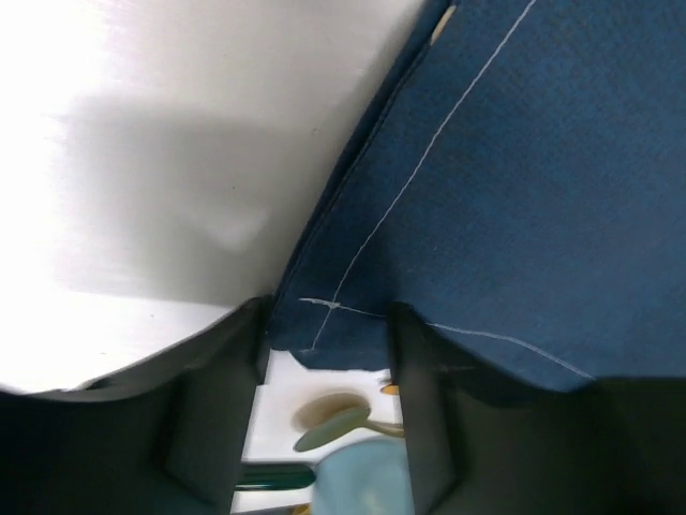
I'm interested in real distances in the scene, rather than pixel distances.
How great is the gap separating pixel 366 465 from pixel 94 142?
0.712ft

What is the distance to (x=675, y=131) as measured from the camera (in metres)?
0.141

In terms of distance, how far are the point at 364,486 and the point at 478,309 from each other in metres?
0.126

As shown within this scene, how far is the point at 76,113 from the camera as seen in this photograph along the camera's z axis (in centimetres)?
9.1

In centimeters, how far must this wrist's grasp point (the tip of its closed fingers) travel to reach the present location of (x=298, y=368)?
4.3

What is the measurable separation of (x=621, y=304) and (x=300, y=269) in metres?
0.176

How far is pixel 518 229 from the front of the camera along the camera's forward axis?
5.98 inches

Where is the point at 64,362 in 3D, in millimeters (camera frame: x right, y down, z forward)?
(-94, 34, 140)

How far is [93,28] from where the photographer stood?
0.269 ft

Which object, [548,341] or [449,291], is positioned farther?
[548,341]

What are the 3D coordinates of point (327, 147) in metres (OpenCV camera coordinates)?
(-0.004, -0.030, 0.112)

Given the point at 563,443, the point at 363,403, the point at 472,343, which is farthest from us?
the point at 363,403

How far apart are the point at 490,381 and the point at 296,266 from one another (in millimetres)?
73

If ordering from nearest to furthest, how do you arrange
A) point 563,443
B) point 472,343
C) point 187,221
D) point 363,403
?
point 563,443 → point 187,221 → point 472,343 → point 363,403

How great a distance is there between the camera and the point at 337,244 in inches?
5.20

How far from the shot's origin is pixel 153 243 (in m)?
0.119

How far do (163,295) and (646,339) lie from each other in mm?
273

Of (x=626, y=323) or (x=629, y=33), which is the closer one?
(x=629, y=33)

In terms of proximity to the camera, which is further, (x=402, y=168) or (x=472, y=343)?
(x=472, y=343)

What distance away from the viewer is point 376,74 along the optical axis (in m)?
0.102

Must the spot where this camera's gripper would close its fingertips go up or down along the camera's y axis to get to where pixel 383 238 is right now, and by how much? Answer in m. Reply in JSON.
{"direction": "up", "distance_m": 0.024}

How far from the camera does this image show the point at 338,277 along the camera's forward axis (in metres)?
0.141

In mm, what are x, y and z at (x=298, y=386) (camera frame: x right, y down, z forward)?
(-20, 56, 189)

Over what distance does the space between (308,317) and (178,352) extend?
57 mm

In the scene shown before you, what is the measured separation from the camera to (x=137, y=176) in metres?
0.104

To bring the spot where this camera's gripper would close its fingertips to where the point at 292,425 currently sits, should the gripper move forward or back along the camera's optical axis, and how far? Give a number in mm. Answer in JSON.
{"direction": "forward", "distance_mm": 61}

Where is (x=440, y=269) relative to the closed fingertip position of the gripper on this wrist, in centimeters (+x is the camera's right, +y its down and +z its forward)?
(4.2, -1.4, 0.5)
